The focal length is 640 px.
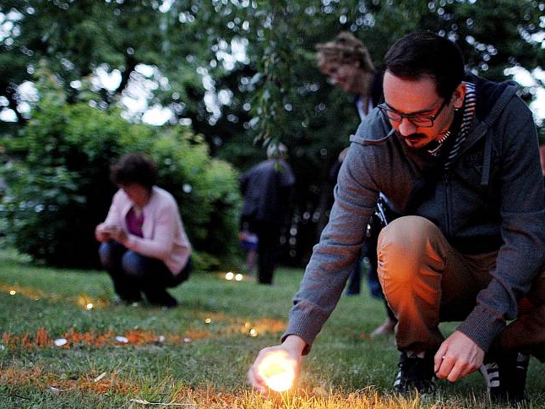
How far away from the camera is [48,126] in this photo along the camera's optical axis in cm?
956

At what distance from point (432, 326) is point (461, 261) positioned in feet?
0.99

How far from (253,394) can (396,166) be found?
41.2 inches

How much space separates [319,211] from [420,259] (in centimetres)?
1893

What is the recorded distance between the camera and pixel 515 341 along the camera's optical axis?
8.88 ft

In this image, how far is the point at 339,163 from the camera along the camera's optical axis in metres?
6.34

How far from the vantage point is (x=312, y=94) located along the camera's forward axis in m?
19.6

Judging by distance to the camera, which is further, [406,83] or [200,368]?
[200,368]

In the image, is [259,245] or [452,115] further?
[259,245]

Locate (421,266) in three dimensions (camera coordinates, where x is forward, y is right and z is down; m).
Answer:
(2.52, 0.58, 0.24)

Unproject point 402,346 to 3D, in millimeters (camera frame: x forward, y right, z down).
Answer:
(2724, 548, 600)

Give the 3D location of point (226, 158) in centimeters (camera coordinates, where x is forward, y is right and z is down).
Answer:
(2258, -160, -162)

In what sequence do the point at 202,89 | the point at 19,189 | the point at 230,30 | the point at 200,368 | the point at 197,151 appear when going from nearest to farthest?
the point at 200,368, the point at 230,30, the point at 19,189, the point at 197,151, the point at 202,89

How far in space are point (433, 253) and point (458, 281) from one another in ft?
0.88

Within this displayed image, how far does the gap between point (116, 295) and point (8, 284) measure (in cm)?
109

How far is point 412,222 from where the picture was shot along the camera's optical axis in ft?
8.47

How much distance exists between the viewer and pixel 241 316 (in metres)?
5.28

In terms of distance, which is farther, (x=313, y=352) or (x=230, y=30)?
(x=230, y=30)

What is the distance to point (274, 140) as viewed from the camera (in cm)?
370

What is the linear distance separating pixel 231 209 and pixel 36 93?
162 inches

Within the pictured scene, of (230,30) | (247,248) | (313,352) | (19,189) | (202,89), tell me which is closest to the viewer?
(313,352)

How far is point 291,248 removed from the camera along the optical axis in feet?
74.5

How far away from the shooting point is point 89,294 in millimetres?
5826
